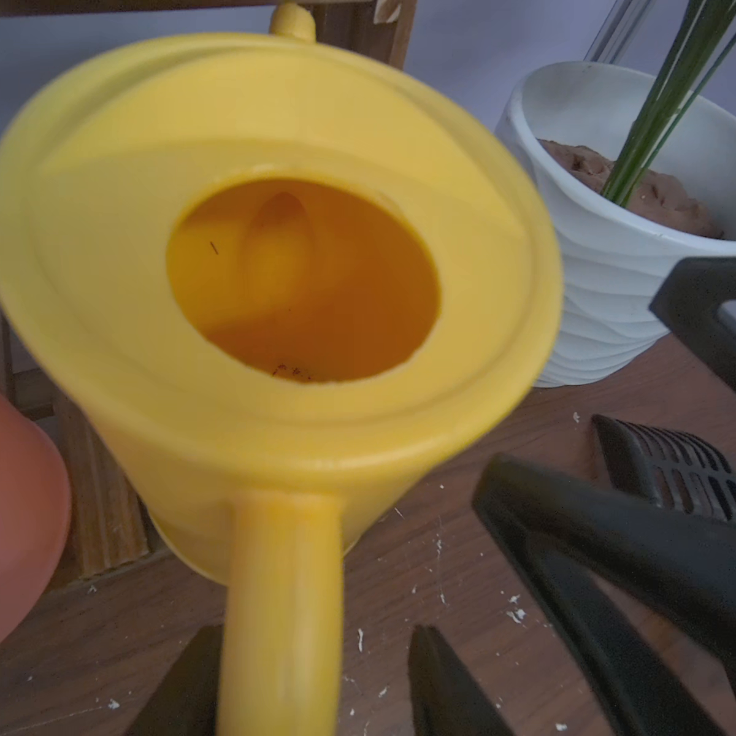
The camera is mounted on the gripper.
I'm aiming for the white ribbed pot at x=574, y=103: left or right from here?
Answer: right
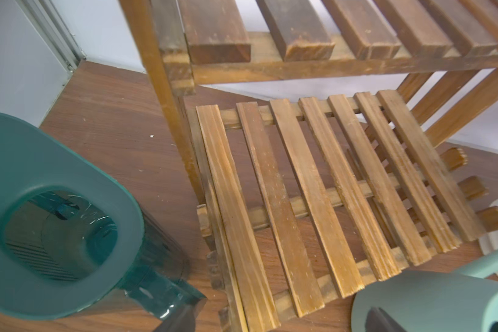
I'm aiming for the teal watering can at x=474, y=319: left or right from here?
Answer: right
